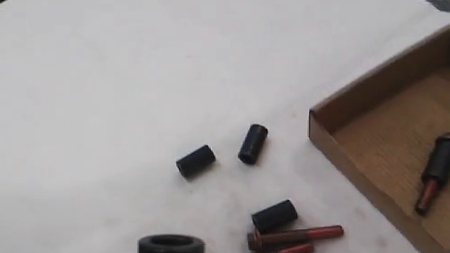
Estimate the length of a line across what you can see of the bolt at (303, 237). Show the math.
Actual span: about 7.2 cm
Opposite edges: (248, 241), (342, 235)
Span in the image = sqrt((342 - 248)^2 + (241 - 235)^2) = 94 px
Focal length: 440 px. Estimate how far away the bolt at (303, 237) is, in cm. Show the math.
Distance = focal length * actual span / span in the image = 440 * 7.2 / 94 = 33.7 cm
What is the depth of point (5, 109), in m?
0.51
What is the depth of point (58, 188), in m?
0.44
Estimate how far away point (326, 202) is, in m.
0.37
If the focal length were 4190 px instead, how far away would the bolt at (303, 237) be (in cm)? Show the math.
Distance = focal length * actual span / span in the image = 4190 * 7.2 / 94 = 320.9 cm
